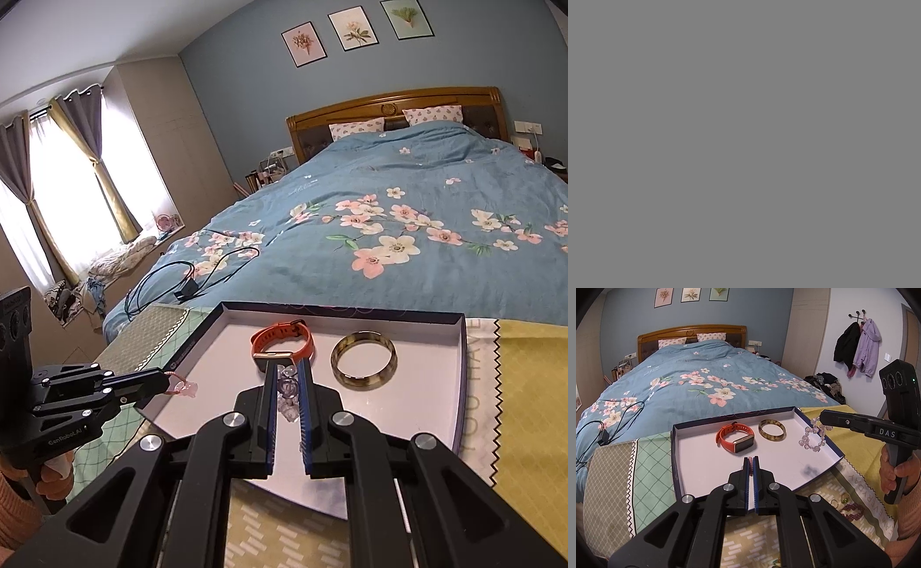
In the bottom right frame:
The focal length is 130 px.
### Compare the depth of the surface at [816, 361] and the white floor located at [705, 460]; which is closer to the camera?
The white floor located at [705, 460] is the nearer one.

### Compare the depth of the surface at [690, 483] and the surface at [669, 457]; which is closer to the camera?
The surface at [690, 483] is the nearer one.

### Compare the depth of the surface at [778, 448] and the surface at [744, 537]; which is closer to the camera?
The surface at [744, 537] is the nearer one.

